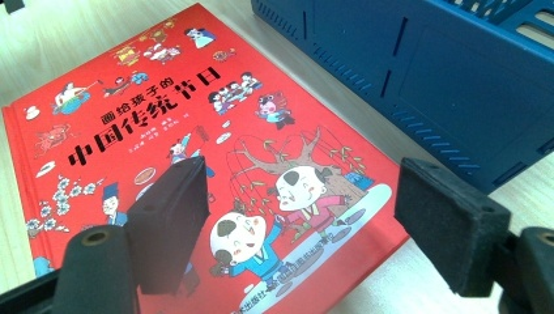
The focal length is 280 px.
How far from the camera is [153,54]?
0.719 ft

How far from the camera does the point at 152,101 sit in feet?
0.634

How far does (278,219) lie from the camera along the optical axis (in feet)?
0.455

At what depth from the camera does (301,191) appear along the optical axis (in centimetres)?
14.4

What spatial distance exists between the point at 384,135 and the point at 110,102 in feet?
0.634

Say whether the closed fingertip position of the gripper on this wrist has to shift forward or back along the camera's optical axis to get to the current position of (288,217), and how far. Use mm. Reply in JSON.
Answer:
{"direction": "forward", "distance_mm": 26}

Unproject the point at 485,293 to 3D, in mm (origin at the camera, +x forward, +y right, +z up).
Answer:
(69, 51, -33)

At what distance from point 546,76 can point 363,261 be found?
3.94 inches

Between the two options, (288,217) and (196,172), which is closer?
(196,172)

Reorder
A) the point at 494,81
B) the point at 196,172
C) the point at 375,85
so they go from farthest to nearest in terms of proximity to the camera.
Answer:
the point at 375,85 → the point at 494,81 → the point at 196,172

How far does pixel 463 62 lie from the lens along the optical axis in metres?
0.129

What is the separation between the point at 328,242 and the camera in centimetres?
12.9

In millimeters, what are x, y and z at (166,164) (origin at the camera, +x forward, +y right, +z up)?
(165, -64, -4)

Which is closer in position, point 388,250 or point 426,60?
point 388,250

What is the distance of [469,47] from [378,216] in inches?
3.32

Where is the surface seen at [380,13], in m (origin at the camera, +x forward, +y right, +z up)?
(0.150, 0.056, 0.077)

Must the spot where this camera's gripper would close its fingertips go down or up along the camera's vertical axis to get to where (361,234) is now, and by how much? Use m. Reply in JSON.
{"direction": "down", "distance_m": 0.027}

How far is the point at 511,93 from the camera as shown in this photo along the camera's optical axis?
0.120 m

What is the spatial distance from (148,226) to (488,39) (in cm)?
14.2

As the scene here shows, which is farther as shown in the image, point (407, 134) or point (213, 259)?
point (407, 134)

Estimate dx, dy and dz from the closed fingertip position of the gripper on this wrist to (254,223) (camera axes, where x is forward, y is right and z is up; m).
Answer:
(0.027, -0.020, -0.024)

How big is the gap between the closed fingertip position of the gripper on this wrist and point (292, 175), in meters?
0.037

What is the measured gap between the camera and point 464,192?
0.073m

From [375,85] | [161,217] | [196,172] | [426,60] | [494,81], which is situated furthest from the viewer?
[375,85]

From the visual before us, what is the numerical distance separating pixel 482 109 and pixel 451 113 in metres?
0.017

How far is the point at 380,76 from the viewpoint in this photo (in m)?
0.180

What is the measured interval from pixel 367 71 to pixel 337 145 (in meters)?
0.067
